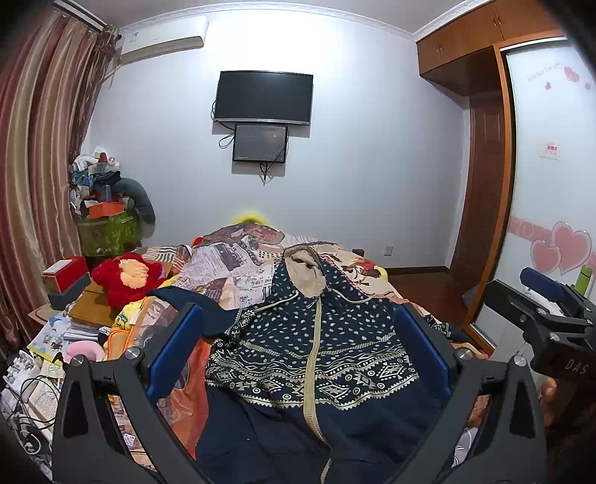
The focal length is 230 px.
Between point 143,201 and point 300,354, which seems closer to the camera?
point 300,354

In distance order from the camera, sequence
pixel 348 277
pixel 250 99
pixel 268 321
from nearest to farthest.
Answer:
pixel 268 321
pixel 348 277
pixel 250 99

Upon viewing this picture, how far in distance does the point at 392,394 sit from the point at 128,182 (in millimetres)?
1897

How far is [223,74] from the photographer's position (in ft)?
4.416

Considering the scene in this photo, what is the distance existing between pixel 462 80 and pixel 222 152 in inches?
90.34

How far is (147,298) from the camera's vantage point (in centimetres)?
50.5

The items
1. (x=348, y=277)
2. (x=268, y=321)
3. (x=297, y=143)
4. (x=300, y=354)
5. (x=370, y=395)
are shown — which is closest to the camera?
(x=370, y=395)

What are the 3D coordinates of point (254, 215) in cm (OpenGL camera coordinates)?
(-34.3, 19.2, -179.4)

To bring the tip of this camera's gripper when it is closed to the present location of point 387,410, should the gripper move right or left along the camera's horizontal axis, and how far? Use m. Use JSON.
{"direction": "right", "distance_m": 0.116}

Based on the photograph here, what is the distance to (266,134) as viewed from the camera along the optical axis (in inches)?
60.82

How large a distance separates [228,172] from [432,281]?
6.991 feet

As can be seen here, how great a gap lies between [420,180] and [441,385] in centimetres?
221.7

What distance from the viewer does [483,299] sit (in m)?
1.097

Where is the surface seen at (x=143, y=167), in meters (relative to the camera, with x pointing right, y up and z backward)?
(-1.274, 0.599, -1.512)

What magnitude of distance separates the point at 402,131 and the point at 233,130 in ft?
4.707

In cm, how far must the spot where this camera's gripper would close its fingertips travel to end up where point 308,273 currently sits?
61.0

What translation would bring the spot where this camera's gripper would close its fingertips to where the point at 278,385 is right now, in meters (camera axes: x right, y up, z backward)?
(-0.027, -0.171, -0.144)

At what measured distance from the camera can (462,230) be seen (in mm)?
1960

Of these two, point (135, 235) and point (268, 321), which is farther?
point (135, 235)

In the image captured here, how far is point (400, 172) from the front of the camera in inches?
72.47

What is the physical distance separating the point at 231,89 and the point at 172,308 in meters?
1.591

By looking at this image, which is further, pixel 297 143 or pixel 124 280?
pixel 297 143

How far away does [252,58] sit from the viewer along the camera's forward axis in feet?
4.524

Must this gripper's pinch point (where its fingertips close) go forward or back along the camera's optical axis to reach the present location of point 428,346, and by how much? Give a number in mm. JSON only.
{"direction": "back", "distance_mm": 49}

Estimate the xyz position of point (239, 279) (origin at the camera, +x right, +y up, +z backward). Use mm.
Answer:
(-187, -126, -707)

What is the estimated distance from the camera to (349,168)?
1775mm

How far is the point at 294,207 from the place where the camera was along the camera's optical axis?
5.975 feet
